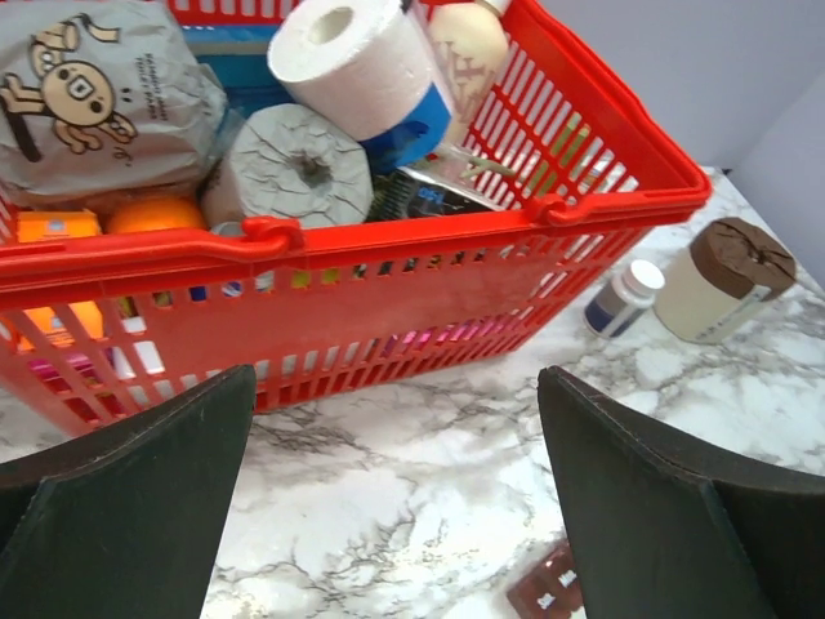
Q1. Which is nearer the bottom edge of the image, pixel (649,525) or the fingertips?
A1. pixel (649,525)

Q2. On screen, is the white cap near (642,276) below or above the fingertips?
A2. above

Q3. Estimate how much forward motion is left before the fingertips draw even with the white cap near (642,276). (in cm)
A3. 27.5 cm

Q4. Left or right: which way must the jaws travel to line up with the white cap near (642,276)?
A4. right

